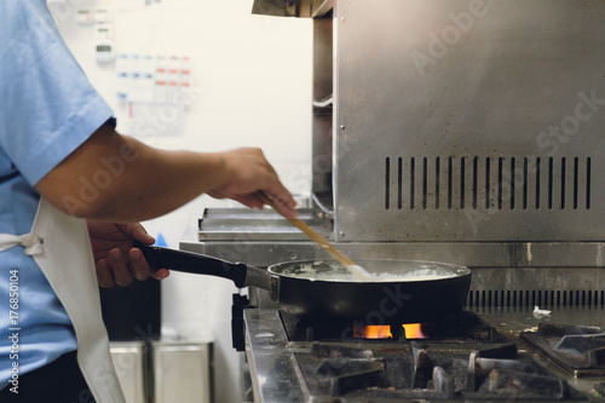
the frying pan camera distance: 1.24 m.
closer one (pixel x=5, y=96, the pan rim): Pixel x=5, y=96.
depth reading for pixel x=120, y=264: 1.33 m.
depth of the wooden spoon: 1.36 m.
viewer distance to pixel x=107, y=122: 1.04 m.
